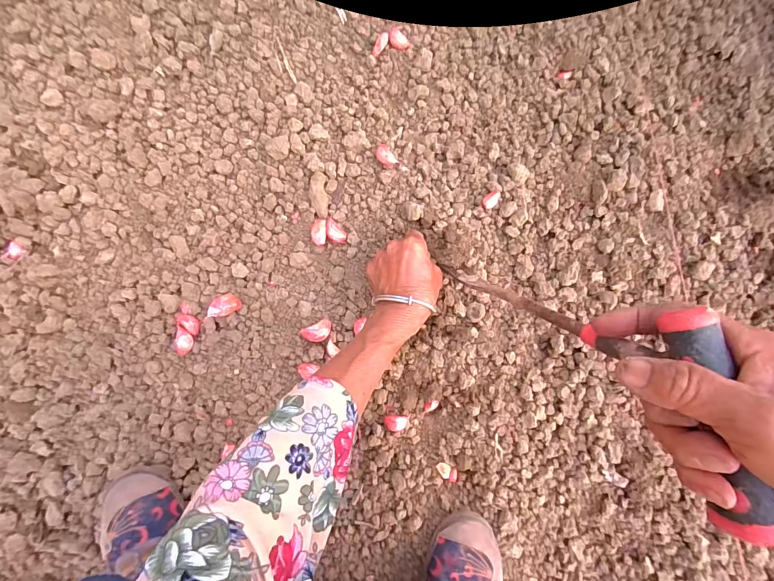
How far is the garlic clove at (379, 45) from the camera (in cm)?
47.2
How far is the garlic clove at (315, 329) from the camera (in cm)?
45.6
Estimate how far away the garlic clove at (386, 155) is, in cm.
46.7
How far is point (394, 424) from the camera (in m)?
0.45
